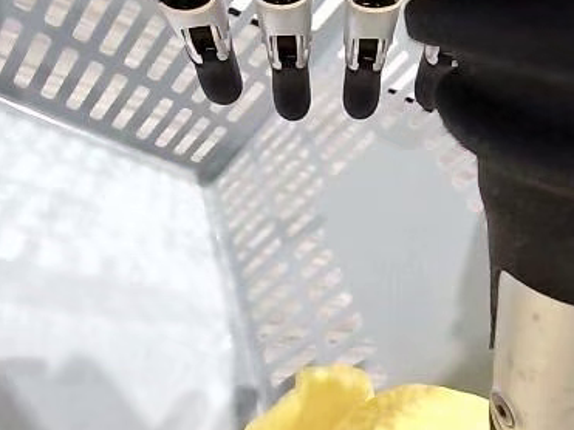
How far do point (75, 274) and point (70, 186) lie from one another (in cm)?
6.1

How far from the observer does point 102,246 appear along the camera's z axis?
28.2cm

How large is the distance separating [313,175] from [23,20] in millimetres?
176

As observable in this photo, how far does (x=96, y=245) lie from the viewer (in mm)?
280

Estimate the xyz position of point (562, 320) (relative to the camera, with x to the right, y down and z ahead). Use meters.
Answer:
(0.039, 0.015, 0.063)

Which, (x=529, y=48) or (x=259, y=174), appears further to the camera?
(x=259, y=174)

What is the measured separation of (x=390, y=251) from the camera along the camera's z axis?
24.0 cm

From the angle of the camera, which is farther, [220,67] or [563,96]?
[220,67]

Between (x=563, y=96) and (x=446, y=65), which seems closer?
(x=563, y=96)

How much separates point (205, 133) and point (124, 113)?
5.4 centimetres

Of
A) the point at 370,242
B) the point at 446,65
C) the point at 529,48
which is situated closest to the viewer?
the point at 529,48

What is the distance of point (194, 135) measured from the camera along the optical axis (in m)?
0.35

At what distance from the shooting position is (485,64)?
0.05m

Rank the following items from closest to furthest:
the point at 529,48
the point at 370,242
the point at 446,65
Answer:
the point at 529,48 < the point at 446,65 < the point at 370,242

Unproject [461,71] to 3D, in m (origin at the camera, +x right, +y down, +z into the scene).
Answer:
(0.024, -0.020, 0.063)

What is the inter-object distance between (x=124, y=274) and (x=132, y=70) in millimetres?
123

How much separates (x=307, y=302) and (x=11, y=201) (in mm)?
166

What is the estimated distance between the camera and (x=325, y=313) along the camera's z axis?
260mm

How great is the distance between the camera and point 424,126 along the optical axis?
0.24m

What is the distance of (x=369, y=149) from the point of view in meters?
0.27

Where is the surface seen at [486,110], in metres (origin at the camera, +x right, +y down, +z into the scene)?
(0.026, -0.013, 0.058)

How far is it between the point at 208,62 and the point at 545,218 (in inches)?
5.10

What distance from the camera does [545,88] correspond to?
5.2 centimetres
